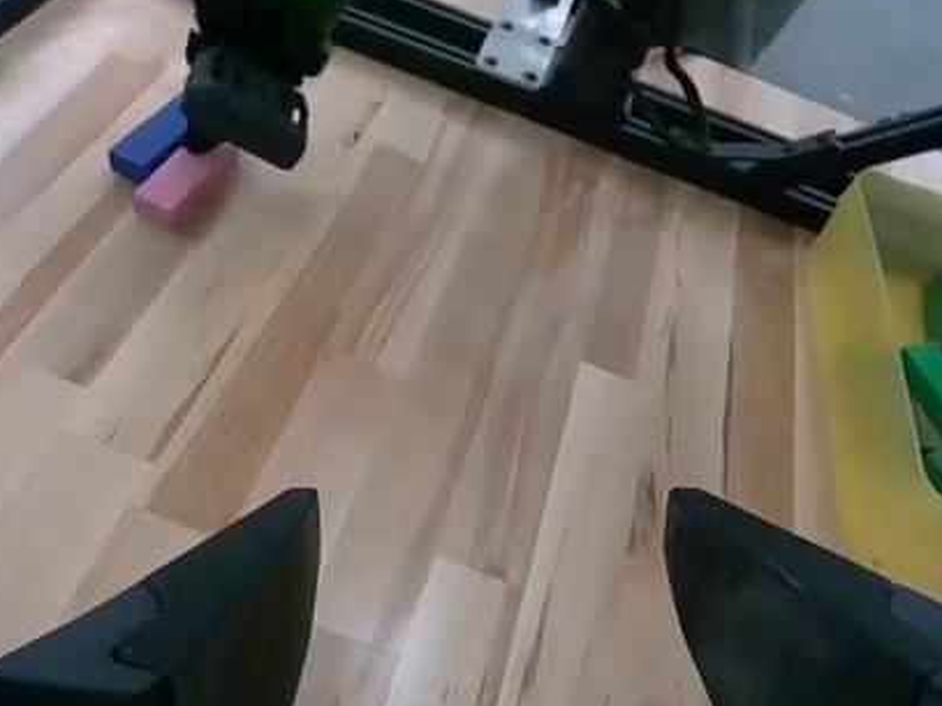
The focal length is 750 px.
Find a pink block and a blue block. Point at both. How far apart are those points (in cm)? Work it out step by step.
Pink block: pixel (184, 184), depth ~ 41.6 cm
Blue block: pixel (137, 156), depth ~ 41.9 cm
Difference across the image ~ 3.2 cm
Depth difference = 41.9 - 41.6 = 0.3 cm
Distance = sqrt(difference across the image**2 + depth difference**2) = sqrt(3.2**2 + 0.3**2) = 3.2 cm
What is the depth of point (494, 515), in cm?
36.0
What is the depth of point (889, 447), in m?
0.369
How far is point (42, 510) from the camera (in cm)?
31.3
